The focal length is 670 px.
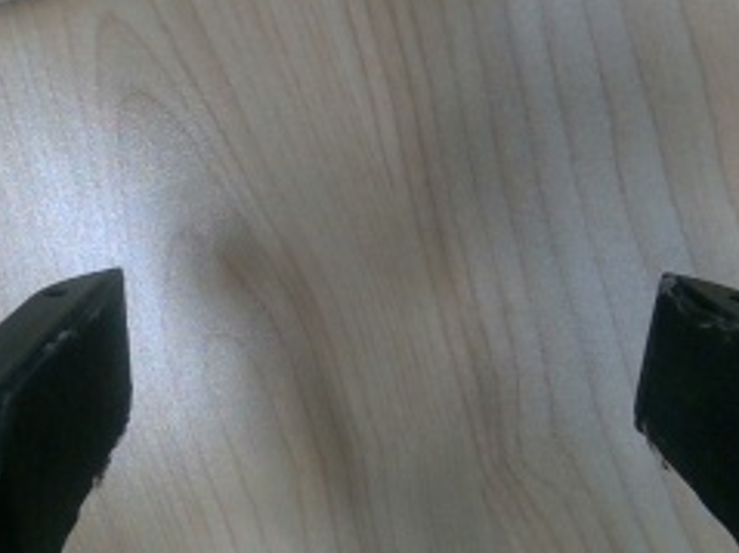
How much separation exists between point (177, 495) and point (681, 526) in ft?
0.376

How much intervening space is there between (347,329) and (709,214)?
0.265ft

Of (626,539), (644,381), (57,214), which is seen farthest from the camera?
(626,539)

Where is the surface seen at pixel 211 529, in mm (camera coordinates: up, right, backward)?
(-56, -35, -146)

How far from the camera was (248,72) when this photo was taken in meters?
0.134

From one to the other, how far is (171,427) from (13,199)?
0.058 meters

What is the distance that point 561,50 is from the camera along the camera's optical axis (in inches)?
5.52

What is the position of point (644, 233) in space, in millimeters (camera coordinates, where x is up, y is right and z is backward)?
(9, 58, -148)

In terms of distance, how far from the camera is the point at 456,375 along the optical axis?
14.8 centimetres

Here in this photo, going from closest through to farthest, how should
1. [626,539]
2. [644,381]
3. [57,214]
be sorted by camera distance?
[644,381], [57,214], [626,539]

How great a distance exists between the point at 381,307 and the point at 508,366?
0.031 m

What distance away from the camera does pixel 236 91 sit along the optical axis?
0.134m

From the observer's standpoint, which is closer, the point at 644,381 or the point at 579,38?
the point at 644,381

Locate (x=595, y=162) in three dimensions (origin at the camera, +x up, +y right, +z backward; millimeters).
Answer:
(24, 47, -144)

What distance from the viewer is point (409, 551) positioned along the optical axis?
0.499 feet

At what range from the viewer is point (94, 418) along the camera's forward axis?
0.279 feet

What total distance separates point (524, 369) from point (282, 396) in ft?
0.173

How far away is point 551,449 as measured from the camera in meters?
0.152

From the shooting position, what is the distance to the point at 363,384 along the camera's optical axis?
14.6 centimetres

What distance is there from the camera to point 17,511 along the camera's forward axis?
64 millimetres

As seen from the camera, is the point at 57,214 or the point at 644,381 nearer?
the point at 644,381
